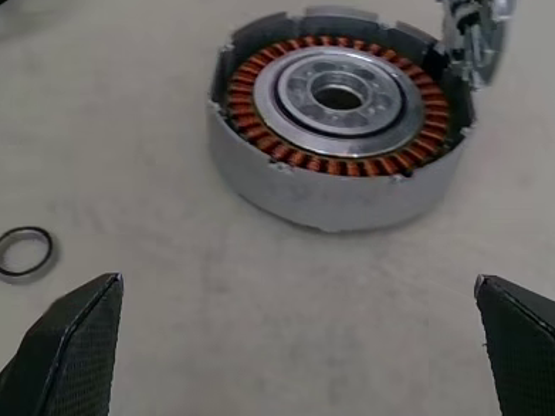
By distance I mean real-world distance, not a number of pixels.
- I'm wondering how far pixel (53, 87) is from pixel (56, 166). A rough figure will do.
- Estimated: 5 cm.
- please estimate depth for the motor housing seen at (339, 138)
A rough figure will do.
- Its depth is about 17 cm.
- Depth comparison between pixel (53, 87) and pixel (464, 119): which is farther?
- Probably pixel (53, 87).
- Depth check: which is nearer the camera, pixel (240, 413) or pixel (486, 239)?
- That would be pixel (240, 413).
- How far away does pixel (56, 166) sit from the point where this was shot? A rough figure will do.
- It's roughly 18 cm from the lens.
